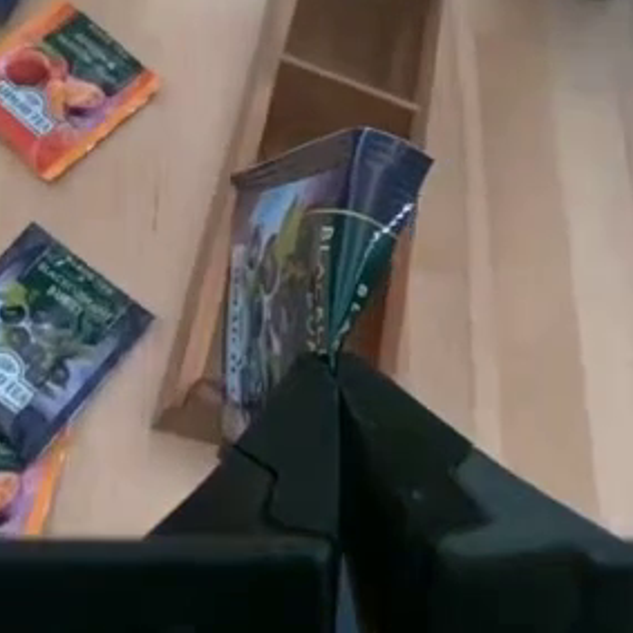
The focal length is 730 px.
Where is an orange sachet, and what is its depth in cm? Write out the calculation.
Position in the image: (57, 86)
Edges: (7, 38), (103, 135)
Size in the image = sqrt((103 - 7)^2 + (135 - 38)^2) = 136 px
True size ≈ 6.3 cm
Depth = focal length * true size / size in the image = 730 * 6.3 / 136 = 33.8 cm
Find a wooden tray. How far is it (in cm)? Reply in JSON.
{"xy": [341, 81], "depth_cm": 32.2}
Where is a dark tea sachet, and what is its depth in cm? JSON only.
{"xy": [325, 204], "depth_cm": 11.9}
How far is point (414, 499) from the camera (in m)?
0.065
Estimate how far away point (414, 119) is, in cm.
32.6
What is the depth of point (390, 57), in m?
0.371
